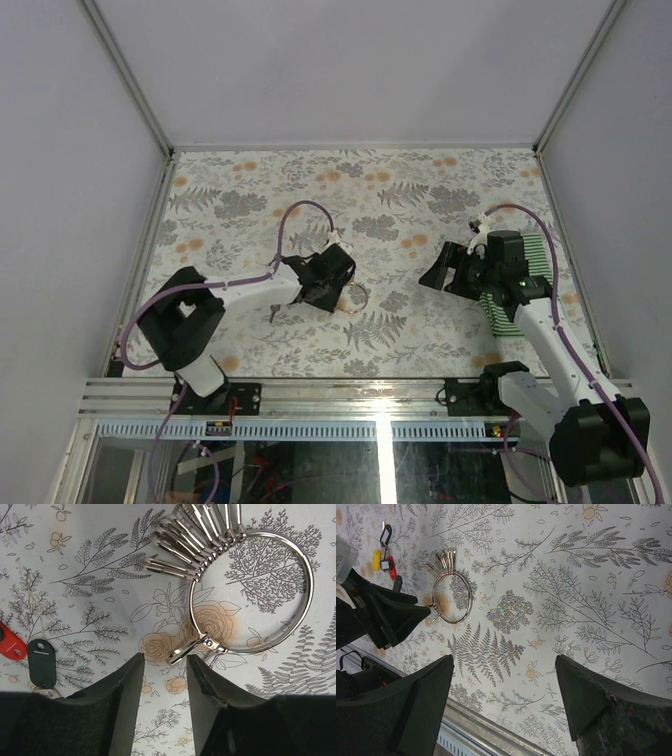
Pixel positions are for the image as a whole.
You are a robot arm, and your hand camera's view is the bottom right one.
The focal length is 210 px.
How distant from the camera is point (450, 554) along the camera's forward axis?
0.313 metres

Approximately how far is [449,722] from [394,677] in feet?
0.629

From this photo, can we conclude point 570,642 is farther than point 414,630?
No

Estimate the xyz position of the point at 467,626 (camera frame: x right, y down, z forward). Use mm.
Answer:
(-60, -10, 324)

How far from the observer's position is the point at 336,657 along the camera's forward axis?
0.727m

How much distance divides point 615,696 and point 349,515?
648 mm

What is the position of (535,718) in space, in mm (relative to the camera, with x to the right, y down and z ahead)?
(41, 119, 284)

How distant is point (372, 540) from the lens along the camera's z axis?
44.4 centimetres

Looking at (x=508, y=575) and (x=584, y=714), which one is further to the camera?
(x=508, y=575)

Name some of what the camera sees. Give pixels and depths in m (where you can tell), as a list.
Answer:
- ring (470,601)
- black carabiner clip (386,533): 0.399 m
- yellow tag (376,559): 0.439 m

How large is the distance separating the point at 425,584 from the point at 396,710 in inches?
12.98

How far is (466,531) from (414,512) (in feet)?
0.418

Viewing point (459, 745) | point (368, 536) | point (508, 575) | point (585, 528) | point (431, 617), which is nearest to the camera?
point (585, 528)

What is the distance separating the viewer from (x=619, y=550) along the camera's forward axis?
0.187m

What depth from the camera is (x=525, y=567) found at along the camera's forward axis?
24.6 centimetres

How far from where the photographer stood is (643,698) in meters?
0.070

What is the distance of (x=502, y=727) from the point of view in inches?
12.86

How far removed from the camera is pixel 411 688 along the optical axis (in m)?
0.086
